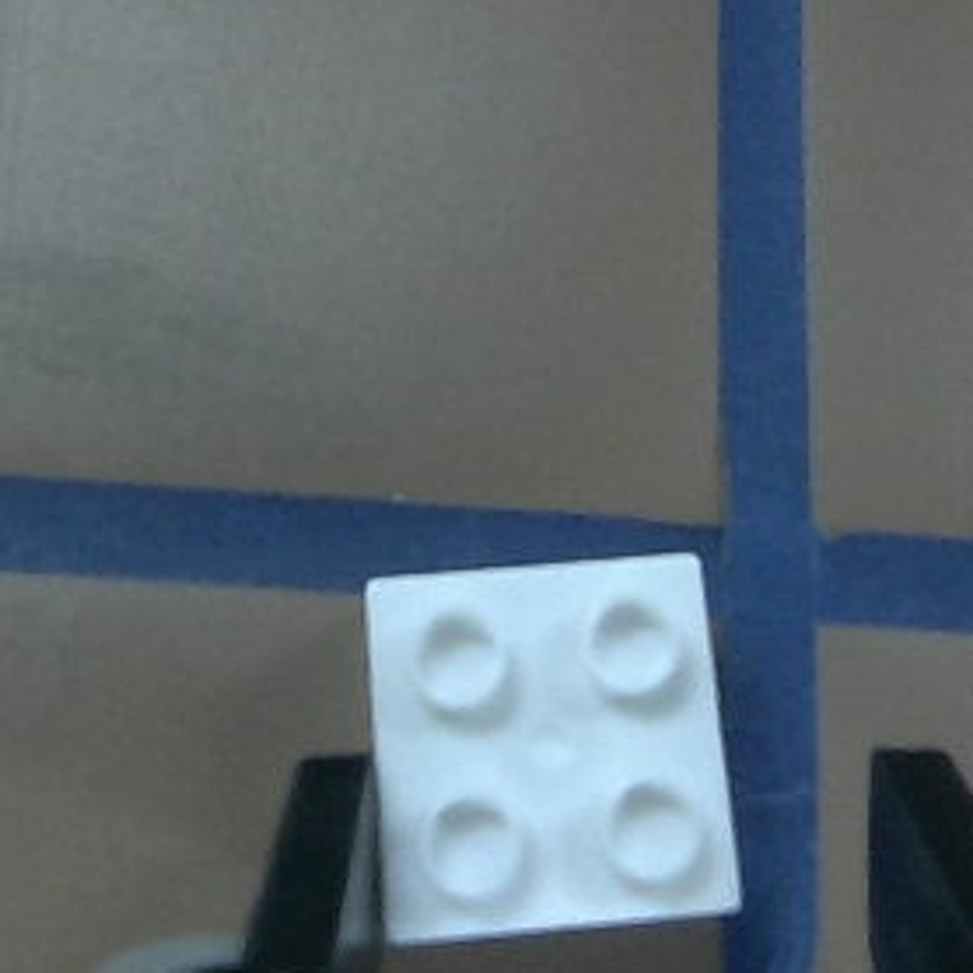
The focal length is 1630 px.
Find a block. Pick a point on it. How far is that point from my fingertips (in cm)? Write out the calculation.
Where the fingertips would meet: pixel (620, 848), depth ≈ 16.0 cm
Block: pixel (544, 698), depth ≈ 15.1 cm
Ahead = object depth - fingertip depth = 15.1 - 16.0 = -0.9 cm
Right of the fingertips ≈ -0.8 cm
Down from the fingertips ≈ -1.7 cm
Distance = √(ahead² + right² + down²) = √((-0.9)² + (-0.8)² + (-1.7)²) = 2.1 cm
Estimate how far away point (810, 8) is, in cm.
19.5
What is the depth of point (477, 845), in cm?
14.7
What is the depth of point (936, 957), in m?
0.130
